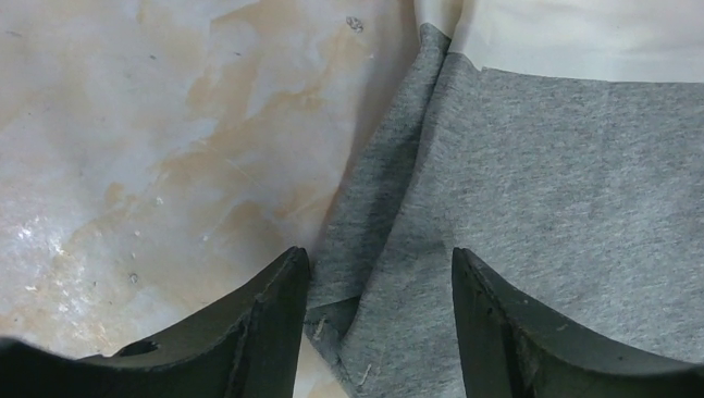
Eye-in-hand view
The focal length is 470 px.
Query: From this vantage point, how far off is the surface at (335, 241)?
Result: 15.0 centimetres
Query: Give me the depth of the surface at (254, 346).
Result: 8.9 centimetres
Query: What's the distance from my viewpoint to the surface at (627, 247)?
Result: 17.7 centimetres
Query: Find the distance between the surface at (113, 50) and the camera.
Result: 13.2 centimetres
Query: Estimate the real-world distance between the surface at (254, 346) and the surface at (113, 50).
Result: 9.4 centimetres
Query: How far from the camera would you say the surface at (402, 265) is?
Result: 15.0 centimetres
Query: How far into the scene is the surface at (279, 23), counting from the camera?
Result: 14.0 centimetres
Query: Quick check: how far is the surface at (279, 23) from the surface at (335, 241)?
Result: 6.8 centimetres
